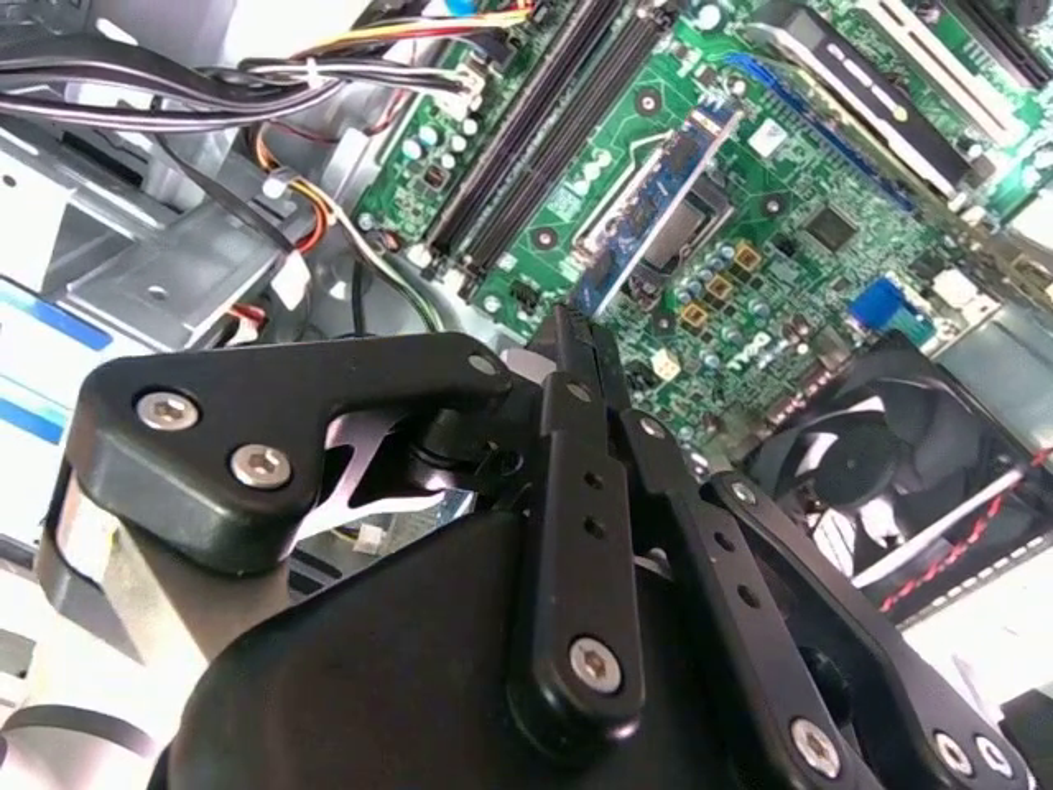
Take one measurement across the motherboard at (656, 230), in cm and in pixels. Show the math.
True size ≈ 26.6 cm
Edge pixels: (362, 230), (1009, 230)
Apparent size = 1009 − 362 = 647 px
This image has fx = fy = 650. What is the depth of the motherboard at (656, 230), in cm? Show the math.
Distance from the camera = focal length × true size ÷ apparent size = 650 × 26.6 ÷ 647 = 26.7 cm
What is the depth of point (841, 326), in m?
0.327
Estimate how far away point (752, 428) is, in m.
0.355
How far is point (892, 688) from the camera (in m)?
0.088
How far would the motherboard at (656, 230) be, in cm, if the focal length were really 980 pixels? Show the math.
Distance from the camera = focal length × true size ÷ apparent size = 980 × 26.6 ÷ 647 = 40.3 cm
